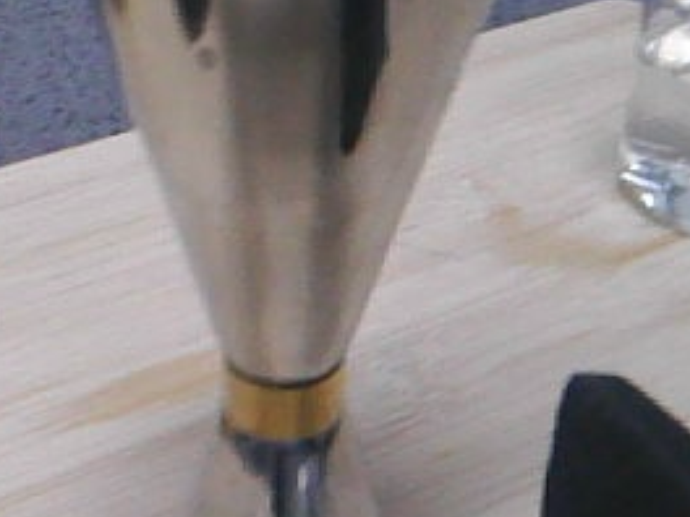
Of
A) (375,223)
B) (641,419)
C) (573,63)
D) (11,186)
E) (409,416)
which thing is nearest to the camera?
(641,419)

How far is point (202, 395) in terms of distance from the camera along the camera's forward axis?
0.233 meters

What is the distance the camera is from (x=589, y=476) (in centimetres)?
11.0

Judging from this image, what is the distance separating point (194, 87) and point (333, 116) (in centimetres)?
1.3

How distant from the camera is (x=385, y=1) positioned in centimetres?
10.8

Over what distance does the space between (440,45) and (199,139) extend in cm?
2.4

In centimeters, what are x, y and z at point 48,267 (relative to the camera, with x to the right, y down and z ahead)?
(-6.1, 0.2, 26.3)

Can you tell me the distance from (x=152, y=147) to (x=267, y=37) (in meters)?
0.025

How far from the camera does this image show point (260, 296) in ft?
0.451

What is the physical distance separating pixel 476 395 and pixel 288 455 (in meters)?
0.084

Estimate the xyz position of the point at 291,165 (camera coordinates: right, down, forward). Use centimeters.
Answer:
(-0.5, -0.9, 12.1)

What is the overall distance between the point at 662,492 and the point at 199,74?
0.051 meters

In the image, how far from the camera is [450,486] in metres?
0.218

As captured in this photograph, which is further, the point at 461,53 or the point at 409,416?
the point at 409,416

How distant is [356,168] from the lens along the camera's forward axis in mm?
124

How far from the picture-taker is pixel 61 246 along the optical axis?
0.882 feet

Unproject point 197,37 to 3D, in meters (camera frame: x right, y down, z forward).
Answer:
(-0.013, -0.019, 0.110)

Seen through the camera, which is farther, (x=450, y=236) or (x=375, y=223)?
(x=450, y=236)

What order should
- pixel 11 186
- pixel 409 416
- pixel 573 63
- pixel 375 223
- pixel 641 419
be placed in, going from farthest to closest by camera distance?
pixel 573 63 > pixel 11 186 > pixel 409 416 > pixel 375 223 > pixel 641 419

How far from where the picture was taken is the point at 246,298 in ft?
0.454

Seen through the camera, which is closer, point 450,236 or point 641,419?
point 641,419

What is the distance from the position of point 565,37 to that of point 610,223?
0.089 metres

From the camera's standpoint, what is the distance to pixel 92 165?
295 millimetres
